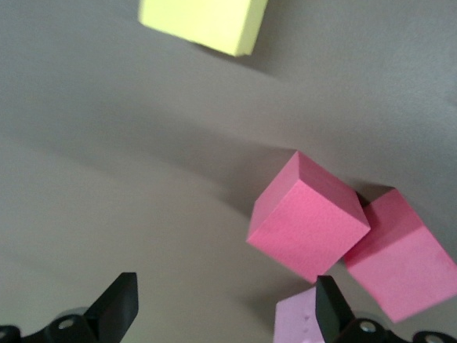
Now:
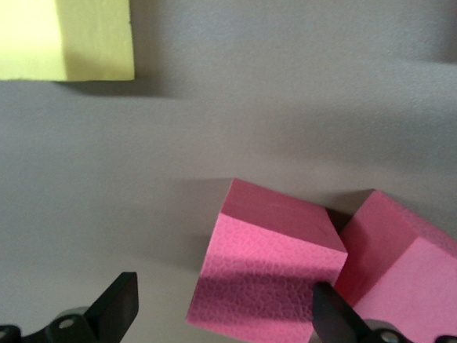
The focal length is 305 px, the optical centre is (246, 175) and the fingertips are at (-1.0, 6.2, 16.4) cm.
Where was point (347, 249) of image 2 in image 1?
[370, 225]
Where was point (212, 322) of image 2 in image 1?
[266, 246]
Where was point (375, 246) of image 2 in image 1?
[384, 227]
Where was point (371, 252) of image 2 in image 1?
[380, 231]
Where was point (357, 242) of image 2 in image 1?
[372, 220]
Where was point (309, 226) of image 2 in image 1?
[348, 203]
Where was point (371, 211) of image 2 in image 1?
[388, 202]
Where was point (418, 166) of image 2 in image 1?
[431, 180]
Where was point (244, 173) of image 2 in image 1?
[307, 149]
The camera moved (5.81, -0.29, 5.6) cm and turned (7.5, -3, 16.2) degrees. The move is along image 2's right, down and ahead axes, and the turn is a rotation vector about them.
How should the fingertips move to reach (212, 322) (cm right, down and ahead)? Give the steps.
Same point in image 1: (266, 246)
Lens distortion: small
With the camera's turn undone = (266, 246) rotated by (-7.5, 3, -16.2) degrees = (309, 279)
Shift in x = 309 - 212 = 97 px
Pixels from centre = 309 - 246 = 63 px
Depth = (focal length * move right - pixels from centre * move ahead) / shift = (305 * 5.81 - 63 * 5.6) / 97 = (1772.05 - 352.8) / 97 = 1419.25 / 97 = 14.6 cm
Right of the camera = (x - centre x) * depth / focal length = (212 - 246) * 14.6 / 305 = -1.6 cm
Down from the camera = (y - centre y) * depth / focal length = (322 - 175) * 14.6 / 305 = 7.0 cm
Offset = (right, down, depth) - fingertips = (-1.6, 7.0, 14.6) - (-1.0, 6.2, 16.4) = (-0.6, 0.8, -1.8) cm
Between the fingers? yes
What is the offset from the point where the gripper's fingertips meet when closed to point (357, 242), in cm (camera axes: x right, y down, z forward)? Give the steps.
Same point in image 1: (372, 220)
Lens distortion: small
With the camera's turn undone = (372, 220) rotated by (-7.5, 3, -16.2) degrees = (408, 221)
Shift in x = 408 - 357 = 51 px
Pixels from centre = 408 - 246 = 162 px
Depth = (focal length * move right - pixels from centre * move ahead) / shift = (305 * 5.81 - 162 * 5.6) / 51 = (1772.05 - 907.2) / 51 = 864.85 / 51 = 17.0 cm
Right of the camera = (x - centre x) * depth / focal length = (357 - 246) * 17.0 / 305 = 6.2 cm
Down from the camera = (y - centre y) * depth / focal length = (242 - 175) * 17.0 / 305 = 3.7 cm
Offset = (right, down, depth) - fingertips = (6.2, 3.7, 17.0) - (-1.0, 6.2, 16.4) = (7.2, -2.5, 0.6) cm
Between the fingers? no
